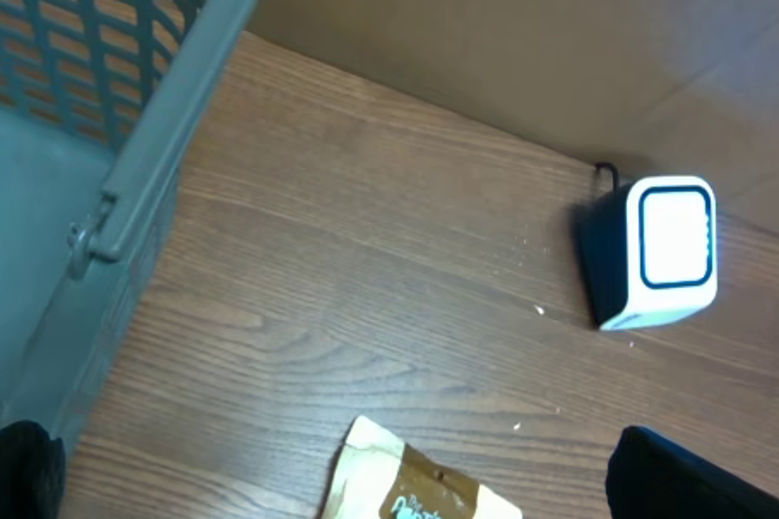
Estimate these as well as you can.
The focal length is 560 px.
Check: the crinkled packet at (391, 482) lies to the left of the end effector?
nope

How far does the arm still need to advance before the fingertips are even with the crinkled packet at (391, 482)? Use a full sentence.
The forward offset of the crinkled packet at (391, 482) from the gripper's fingertips along the gripper's axis is 9.0 inches.

how about the crinkled packet at (391, 482), up or down from the gripper axis in the gripper cam? Use a full sentence.
In my own camera frame, to point at the crinkled packet at (391, 482) I have to go down.

